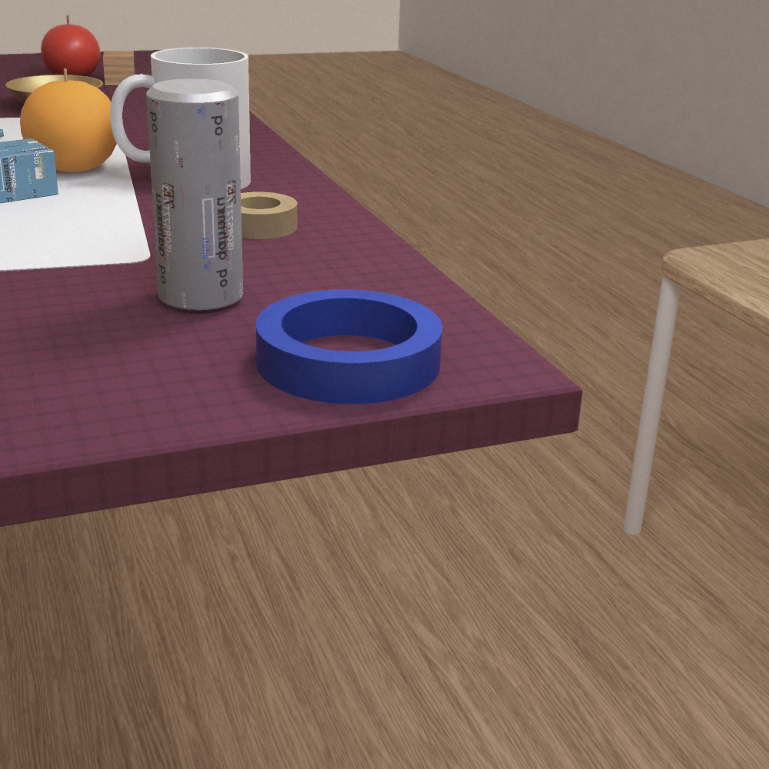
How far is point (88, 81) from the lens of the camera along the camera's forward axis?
119.9 centimetres

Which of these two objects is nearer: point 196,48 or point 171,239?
point 171,239

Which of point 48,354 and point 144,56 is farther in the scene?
point 144,56

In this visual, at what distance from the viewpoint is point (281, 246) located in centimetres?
79.6

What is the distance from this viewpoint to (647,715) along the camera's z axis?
4.494ft

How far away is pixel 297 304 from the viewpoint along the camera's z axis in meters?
0.634

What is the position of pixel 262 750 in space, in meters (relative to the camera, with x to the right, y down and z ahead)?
(-0.144, 0.432, 1.295)

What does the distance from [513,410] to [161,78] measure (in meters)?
0.454

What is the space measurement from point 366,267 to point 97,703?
0.834 meters

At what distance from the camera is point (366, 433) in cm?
56.4

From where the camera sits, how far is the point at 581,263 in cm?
287.0

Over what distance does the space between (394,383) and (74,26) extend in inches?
35.30

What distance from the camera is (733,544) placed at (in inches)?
67.61

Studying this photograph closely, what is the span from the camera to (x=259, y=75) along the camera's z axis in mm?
5005

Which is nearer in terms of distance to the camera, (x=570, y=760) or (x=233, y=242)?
(x=233, y=242)

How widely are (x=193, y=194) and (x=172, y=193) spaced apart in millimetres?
13

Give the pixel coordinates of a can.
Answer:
(196,193)

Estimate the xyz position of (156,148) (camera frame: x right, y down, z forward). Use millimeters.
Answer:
(-132, -137, 637)
